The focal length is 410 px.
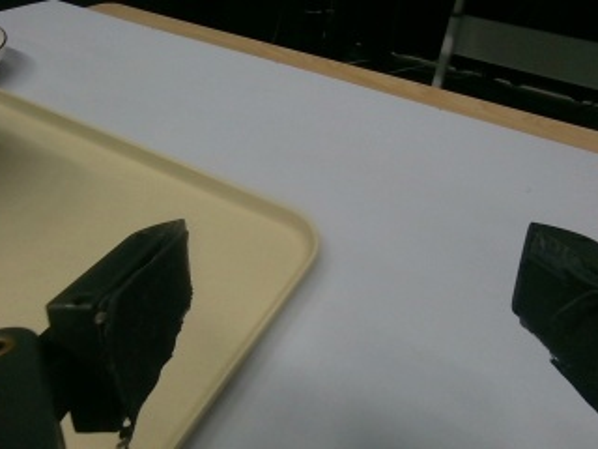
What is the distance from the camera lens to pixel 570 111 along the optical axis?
1714mm

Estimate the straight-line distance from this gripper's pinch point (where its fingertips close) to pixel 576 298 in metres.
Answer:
0.06

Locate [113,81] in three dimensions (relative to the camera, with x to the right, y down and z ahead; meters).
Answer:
(-0.192, -0.148, 0.425)

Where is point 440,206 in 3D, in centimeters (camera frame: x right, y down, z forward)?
(10.6, -1.3, 30.2)

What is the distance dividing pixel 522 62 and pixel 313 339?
1.66 metres

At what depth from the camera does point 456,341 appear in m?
0.22

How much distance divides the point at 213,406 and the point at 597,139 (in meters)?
0.47

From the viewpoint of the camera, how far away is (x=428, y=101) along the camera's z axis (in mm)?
468

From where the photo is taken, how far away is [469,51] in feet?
5.06

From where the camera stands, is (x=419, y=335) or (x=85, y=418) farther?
(x=419, y=335)

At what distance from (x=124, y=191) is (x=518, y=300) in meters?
0.27

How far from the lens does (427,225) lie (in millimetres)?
286

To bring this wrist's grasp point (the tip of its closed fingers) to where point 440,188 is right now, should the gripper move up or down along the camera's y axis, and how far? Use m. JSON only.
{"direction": "up", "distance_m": 0.035}

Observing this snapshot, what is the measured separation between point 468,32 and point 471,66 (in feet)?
1.10

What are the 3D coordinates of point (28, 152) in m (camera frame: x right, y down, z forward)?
(-0.211, -0.056, 0.323)

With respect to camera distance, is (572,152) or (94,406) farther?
(572,152)

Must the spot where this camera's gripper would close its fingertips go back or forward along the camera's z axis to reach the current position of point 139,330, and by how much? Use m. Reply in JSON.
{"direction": "back", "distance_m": 0.040}

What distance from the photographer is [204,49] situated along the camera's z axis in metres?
0.50

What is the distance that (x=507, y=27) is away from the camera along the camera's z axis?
1.44 meters

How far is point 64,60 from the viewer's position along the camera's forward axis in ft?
1.50

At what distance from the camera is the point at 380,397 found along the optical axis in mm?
195

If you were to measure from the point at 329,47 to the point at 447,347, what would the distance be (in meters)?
1.55

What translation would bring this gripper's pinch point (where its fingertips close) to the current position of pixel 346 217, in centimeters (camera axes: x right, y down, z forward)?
(2.2, -1.1, 17.6)

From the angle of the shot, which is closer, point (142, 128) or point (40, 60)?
point (142, 128)

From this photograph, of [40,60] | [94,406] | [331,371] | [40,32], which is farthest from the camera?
[40,32]

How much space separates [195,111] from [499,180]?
0.28 m

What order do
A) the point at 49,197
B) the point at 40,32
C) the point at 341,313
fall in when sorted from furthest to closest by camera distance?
the point at 40,32, the point at 49,197, the point at 341,313
